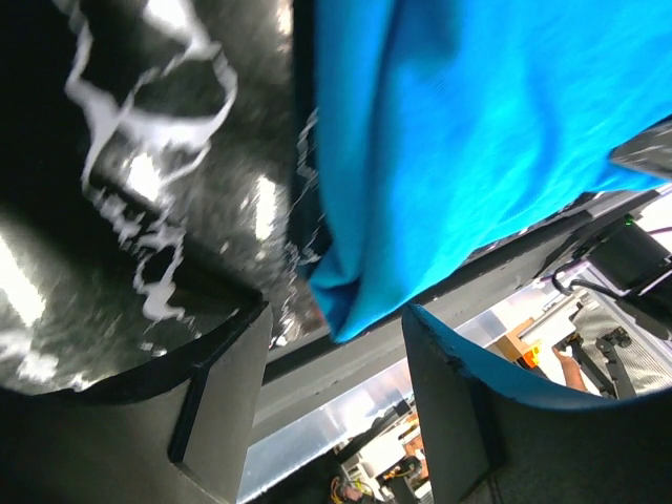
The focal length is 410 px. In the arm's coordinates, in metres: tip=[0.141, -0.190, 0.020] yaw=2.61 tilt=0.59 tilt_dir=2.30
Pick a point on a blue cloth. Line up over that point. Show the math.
Blue cloth: at (473, 114)
Spot straight below the gripper: (332, 308)
Gap right in the picture: about 0.035 m
Gap up in the picture: about 0.075 m
Picture right, in the arm's axes = (cos(yaw), sin(yaw)) = (cos(2.61), sin(2.61)) = (-0.862, 0.507)
Picture up, in the arm's axes = (-sin(yaw), cos(yaw)) = (-0.507, -0.862)
Move = gap right * picture right + gap up * picture up = 0.035 * (-0.862, 0.507) + 0.075 * (-0.507, -0.862) = (-0.068, -0.047) m
New position = tip + move = (0.141, -0.190) + (-0.068, -0.047) = (0.073, -0.237) m
Distance to move = sqrt((-0.068)^2 + (-0.047)^2) = 0.083 m
Lined up already (within 0.02 m)? 0.083 >= 0.02, so no
